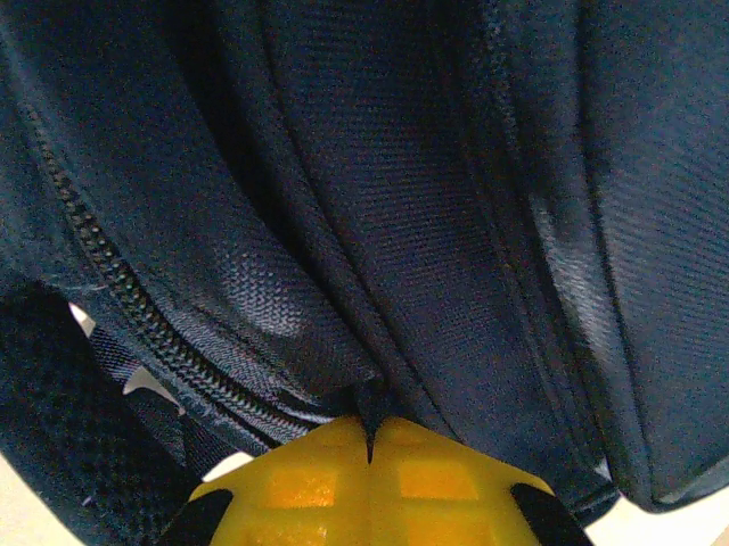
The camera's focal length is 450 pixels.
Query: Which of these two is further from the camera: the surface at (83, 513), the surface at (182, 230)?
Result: the surface at (83, 513)
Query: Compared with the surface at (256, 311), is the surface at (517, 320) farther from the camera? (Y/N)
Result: Y
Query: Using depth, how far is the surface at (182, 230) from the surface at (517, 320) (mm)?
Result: about 71 mm
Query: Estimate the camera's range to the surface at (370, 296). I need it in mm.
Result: about 82 mm
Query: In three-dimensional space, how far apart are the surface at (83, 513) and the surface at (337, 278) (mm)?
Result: about 84 mm
